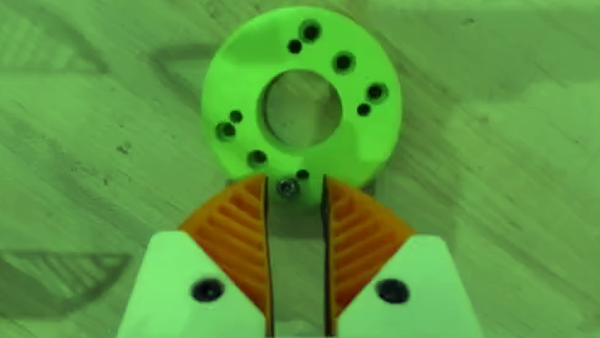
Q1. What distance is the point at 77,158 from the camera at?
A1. The camera sees the point at 77,158 at a depth of 22.0 cm.

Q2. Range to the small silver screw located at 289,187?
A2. Relative to the camera, the small silver screw located at 289,187 sits at a depth of 21.1 cm.

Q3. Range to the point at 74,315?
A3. Looking through the camera, the point at 74,315 is about 24.1 cm away.

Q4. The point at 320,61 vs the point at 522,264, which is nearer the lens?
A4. In this photo, of the point at 320,61 and the point at 522,264, the one closer to the camera is the point at 320,61.

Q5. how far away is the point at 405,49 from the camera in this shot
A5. The point at 405,49 has a depth from the camera of 19.9 cm.

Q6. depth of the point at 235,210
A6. Along the camera's viewing axis, the point at 235,210 is 17.1 cm out.

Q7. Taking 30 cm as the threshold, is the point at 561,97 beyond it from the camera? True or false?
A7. False

